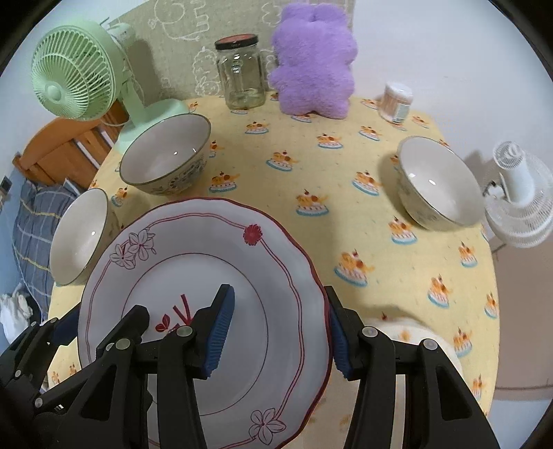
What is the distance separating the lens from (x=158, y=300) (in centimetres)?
13.1

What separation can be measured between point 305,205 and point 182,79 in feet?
1.338

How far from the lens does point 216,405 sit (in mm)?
92

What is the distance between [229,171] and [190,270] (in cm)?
17.3

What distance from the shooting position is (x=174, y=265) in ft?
0.463

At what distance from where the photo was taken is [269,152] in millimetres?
283

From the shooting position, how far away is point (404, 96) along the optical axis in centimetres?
25.5

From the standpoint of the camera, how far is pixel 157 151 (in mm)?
249

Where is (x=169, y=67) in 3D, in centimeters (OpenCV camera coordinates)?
(-22.8, -36.8, 31.1)

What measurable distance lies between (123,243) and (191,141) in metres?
0.176

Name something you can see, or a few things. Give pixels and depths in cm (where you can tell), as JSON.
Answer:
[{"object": "purple plush toy", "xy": [313, 57], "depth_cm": 22.8}, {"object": "yellow cake-print tablecloth", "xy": [346, 166], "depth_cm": 26.6}, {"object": "lidded glass jar", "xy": [240, 71]}]

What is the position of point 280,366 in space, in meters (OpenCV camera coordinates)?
(0.003, 0.066, 0.094)

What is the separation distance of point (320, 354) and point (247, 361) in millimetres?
47

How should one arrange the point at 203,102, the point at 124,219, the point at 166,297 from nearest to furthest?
the point at 166,297 < the point at 124,219 < the point at 203,102

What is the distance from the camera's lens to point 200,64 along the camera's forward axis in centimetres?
31.4

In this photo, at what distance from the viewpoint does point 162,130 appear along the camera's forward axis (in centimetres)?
24.1

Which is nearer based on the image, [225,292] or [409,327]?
[225,292]

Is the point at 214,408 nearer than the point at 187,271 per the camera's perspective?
Yes
